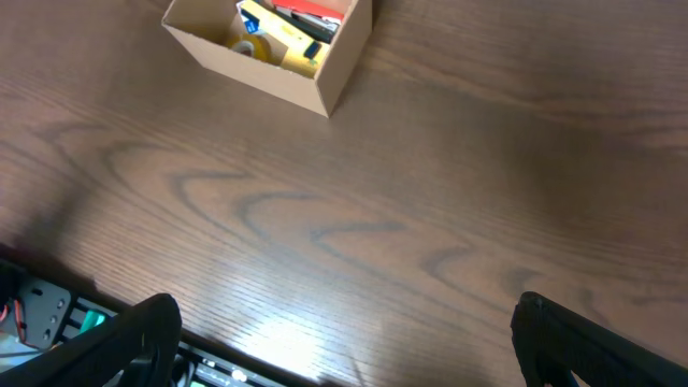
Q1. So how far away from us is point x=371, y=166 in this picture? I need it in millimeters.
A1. Maybe 427 mm.

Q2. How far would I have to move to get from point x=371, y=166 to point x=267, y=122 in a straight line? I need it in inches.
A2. The distance is about 5.8 in.

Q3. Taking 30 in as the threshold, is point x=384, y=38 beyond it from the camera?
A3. No

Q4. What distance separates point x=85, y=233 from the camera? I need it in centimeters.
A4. Maybe 44.6 cm.

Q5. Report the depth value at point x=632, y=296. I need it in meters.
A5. That's 0.376 m.

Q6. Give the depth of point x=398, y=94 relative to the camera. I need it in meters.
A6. Looks like 0.440 m.

